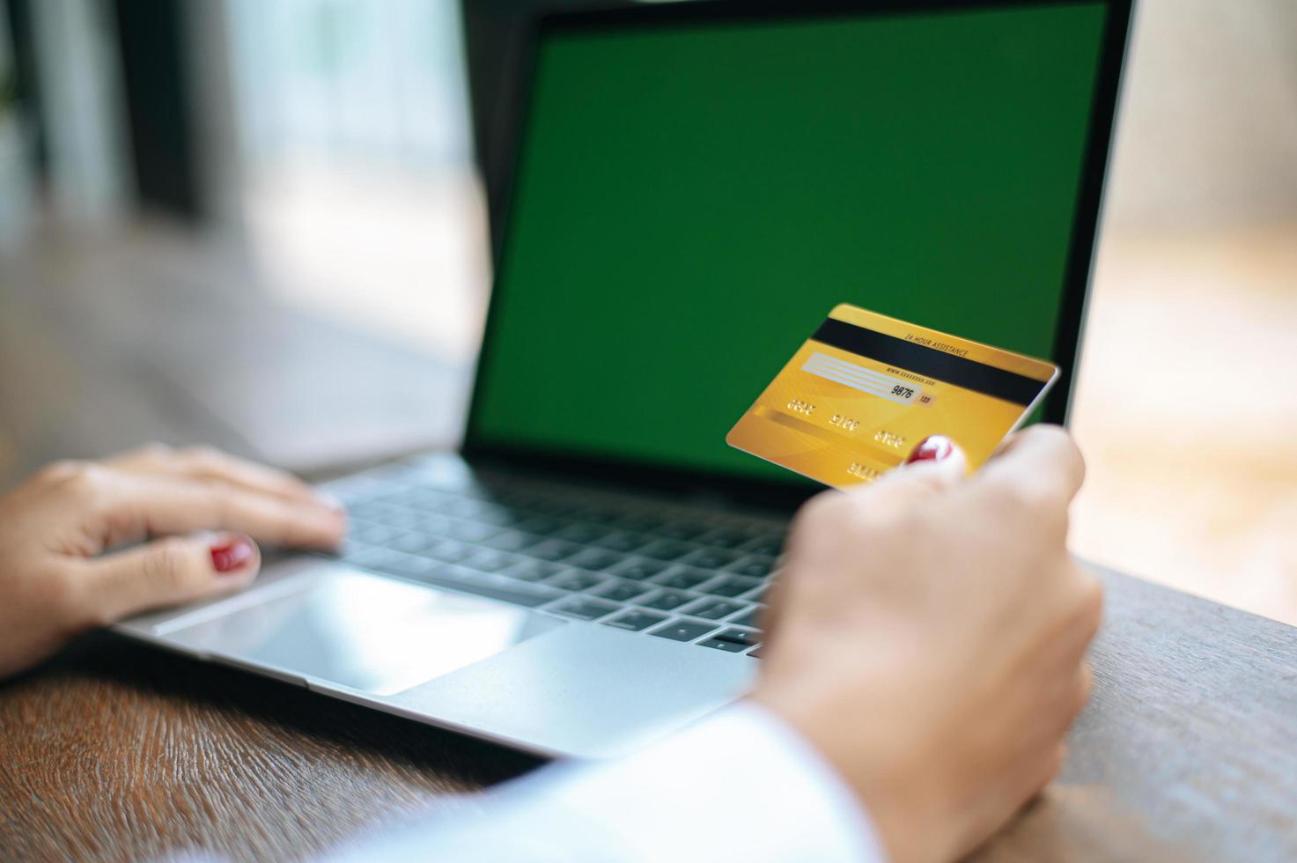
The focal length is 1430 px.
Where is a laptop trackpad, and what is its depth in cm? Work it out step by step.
Pixel: (361, 630)
Opposite edges: (166, 635), (559, 623)
Size in the image = √((559 - 166)² + (635 - 623)²) = 393 px
Actual size ≈ 13.2 cm
Distance = focal length × actual size / size in the image = 1430 × 13.2 / 393 = 48.0 cm
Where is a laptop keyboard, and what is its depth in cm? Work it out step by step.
Pixel: (567, 550)
Opposite edges: (329, 488), (765, 586)
Size in the image = √((765 - 329)² + (586 - 488)²) = 447 px
Actual size ≈ 17.4 cm
Distance = focal length × actual size / size in the image = 1430 × 17.4 / 447 = 55.7 cm
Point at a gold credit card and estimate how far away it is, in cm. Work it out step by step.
Pixel: (886, 397)
Opposite edges: (725, 436), (1057, 374)
Size in the image = √((1057 - 725)² + (436 - 374)²) = 338 px
Actual size ≈ 10.0 cm
Distance = focal length × actual size / size in the image = 1430 × 10.0 / 338 = 42.3 cm
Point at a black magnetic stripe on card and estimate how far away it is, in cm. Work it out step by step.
Pixel: (930, 362)
Opposite edges: (819, 328), (1039, 394)
Size in the image = √((1039 - 819)² + (394 - 328)²) = 230 px
Actual size ≈ 6.8 cm
Distance = focal length × actual size / size in the image = 1430 × 6.8 / 230 = 42.3 cm
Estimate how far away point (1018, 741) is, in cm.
35.4
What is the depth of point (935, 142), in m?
0.551
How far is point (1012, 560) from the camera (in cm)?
35.0
